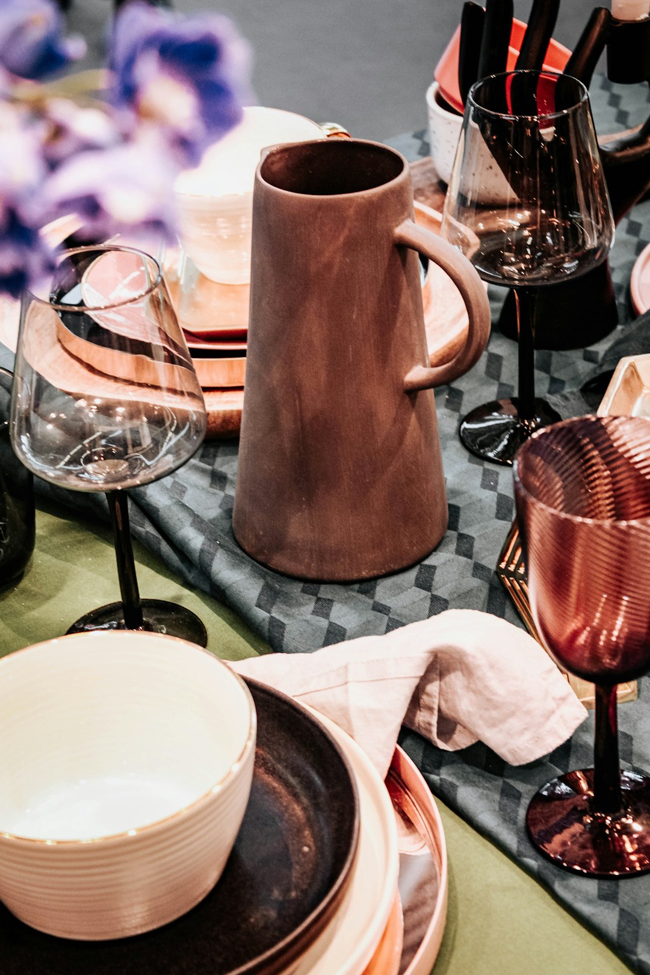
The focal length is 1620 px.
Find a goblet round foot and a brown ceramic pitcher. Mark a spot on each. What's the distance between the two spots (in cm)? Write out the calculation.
Goblet round foot: pixel (152, 620), depth ≈ 91.2 cm
Brown ceramic pitcher: pixel (342, 366), depth ≈ 87.1 cm
Difference across the image ≈ 17.7 cm
Depth difference = 91.2 - 87.1 = 4.1 cm
Total distance = √(difference across the image² + depth difference²) = √(17.7² + 4.1²) = 18.2 cm
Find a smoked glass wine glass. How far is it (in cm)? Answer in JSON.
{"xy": [107, 404], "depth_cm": 87.1}
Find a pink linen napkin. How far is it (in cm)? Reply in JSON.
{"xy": [434, 685], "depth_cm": 81.7}
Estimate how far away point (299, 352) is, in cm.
87.5
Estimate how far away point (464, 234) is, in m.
0.967
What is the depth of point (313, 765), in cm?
71.8
